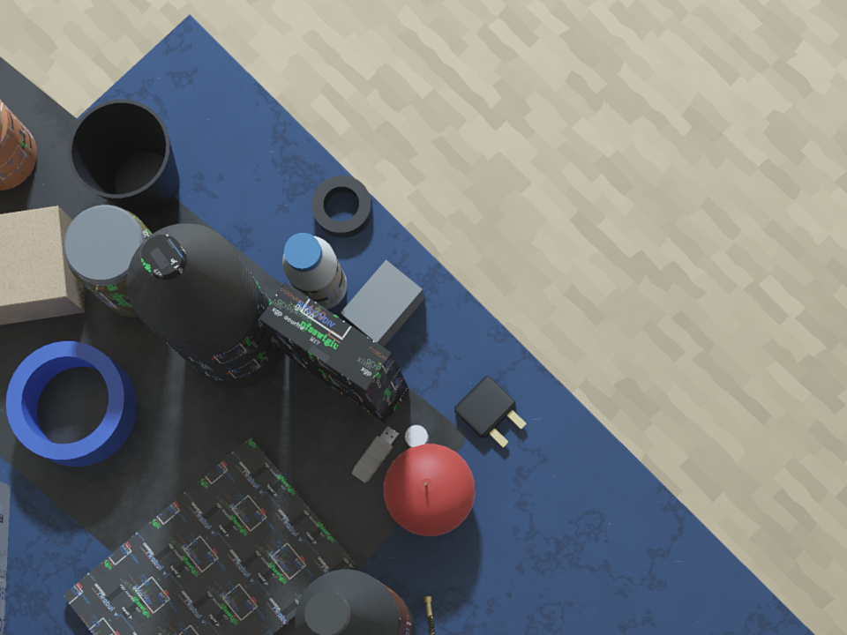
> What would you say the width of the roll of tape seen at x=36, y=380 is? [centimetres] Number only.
11
